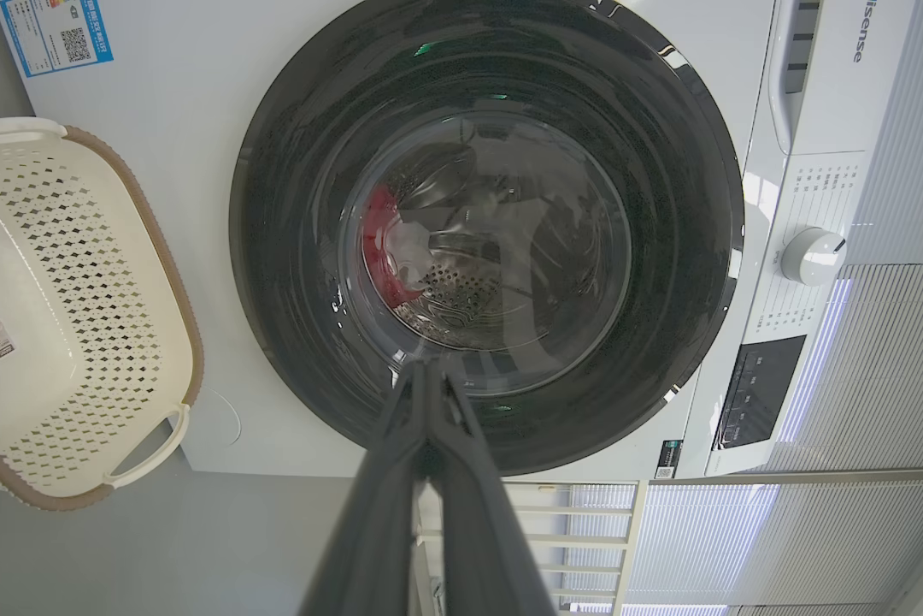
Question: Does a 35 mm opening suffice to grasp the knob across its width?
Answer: nope

